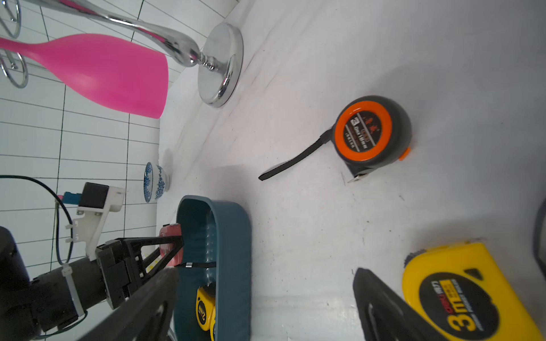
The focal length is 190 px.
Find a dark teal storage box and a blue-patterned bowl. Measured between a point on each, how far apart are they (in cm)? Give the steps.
Dark teal storage box: at (203, 232), depth: about 38.8 cm
Blue-patterned bowl: at (156, 178), depth: about 57.2 cm
Difference in the image plane: about 22.2 cm
Depth difference = 57.2 - 38.8 = 18.4 cm
Total distance = sqrt(difference in the image plane^2 + depth difference^2) = sqrt(22.2^2 + 18.4^2) = 28.8 cm
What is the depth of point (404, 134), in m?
0.140
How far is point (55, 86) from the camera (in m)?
0.593
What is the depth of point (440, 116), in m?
0.145
